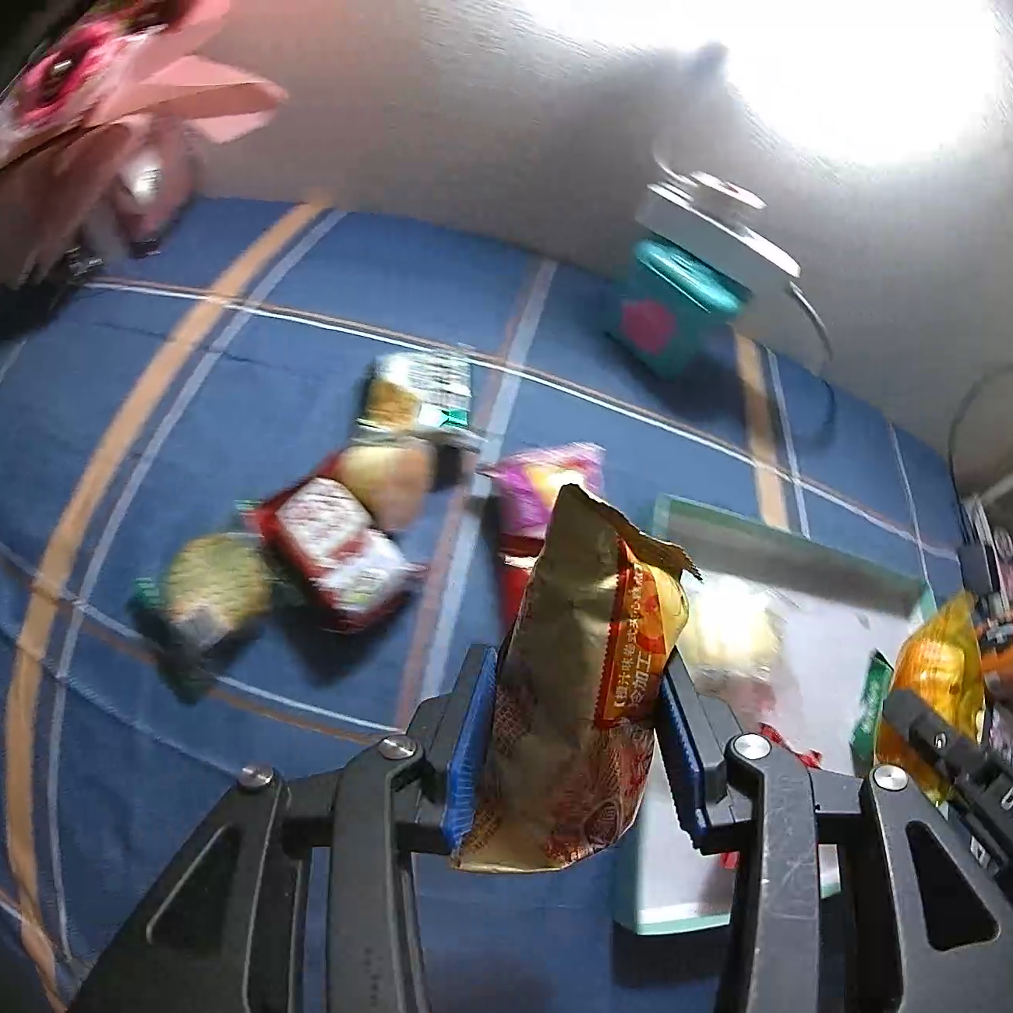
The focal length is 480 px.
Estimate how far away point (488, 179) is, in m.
0.314
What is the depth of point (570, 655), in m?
0.094
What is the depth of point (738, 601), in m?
0.232
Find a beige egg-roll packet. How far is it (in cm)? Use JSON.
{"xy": [602, 613], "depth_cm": 9.3}
